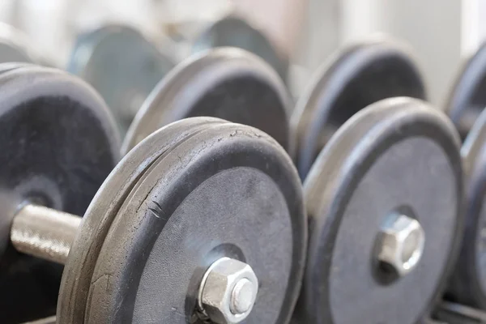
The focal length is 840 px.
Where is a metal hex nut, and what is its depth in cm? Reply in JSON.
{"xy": [402, 244], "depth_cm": 57.7}
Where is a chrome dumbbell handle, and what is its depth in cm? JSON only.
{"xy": [44, 232], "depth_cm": 53.4}
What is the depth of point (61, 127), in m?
0.57
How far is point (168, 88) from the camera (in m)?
0.61
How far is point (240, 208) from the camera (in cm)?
49.0
